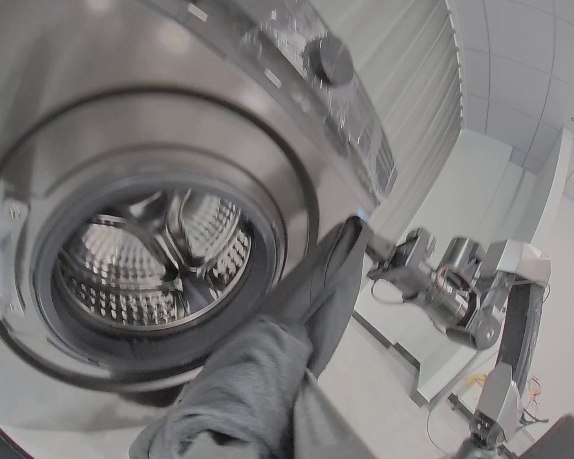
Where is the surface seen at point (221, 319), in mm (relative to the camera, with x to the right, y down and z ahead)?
(-123, 167, 362)

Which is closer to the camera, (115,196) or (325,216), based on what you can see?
(115,196)

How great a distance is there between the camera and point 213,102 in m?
0.165

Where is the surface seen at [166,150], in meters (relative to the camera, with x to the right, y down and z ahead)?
(-0.104, -0.071, 0.165)

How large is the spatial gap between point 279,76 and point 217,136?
82 mm

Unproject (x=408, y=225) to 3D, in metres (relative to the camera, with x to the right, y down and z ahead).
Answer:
(1.412, -0.072, 2.292)

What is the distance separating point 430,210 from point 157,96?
8.844 feet

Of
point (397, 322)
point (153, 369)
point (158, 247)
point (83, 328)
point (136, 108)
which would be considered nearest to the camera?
point (136, 108)

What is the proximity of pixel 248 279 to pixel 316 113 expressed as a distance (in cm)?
27.5

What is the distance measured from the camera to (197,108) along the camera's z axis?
6.33 inches

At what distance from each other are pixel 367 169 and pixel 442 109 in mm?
2093

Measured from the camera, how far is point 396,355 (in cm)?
197.0

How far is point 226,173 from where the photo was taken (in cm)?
20.8

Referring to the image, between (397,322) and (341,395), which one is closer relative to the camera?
(341,395)

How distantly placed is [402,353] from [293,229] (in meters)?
2.575

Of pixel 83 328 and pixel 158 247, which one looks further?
pixel 158 247

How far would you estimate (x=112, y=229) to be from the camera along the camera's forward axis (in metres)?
0.391

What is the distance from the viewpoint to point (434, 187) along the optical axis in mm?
2214

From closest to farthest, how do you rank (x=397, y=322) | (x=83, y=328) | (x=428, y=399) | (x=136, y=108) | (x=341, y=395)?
(x=136, y=108) → (x=83, y=328) → (x=341, y=395) → (x=428, y=399) → (x=397, y=322)

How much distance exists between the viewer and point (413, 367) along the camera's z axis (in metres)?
1.854

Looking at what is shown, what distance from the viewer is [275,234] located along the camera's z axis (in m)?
0.290

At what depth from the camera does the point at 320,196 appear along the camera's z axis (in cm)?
30.0

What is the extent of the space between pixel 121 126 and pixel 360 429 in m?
1.288
